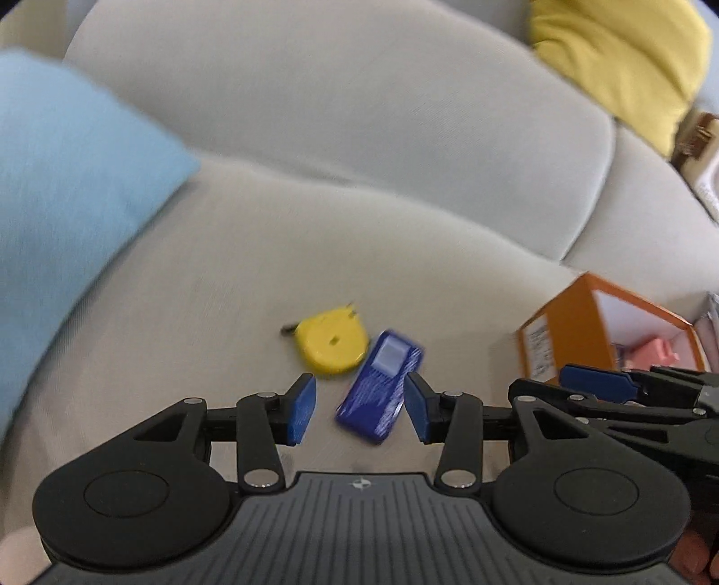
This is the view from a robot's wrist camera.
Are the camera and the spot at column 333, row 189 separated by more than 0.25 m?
Yes.
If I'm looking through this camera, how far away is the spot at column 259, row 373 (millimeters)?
Close to 237 mm.
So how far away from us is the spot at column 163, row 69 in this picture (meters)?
The spot at column 163, row 69 sits about 0.27 m away.
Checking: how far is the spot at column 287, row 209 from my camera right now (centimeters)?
34 cm.
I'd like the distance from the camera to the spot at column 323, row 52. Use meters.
It's 0.30 m away.
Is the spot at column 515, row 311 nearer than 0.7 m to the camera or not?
Yes.
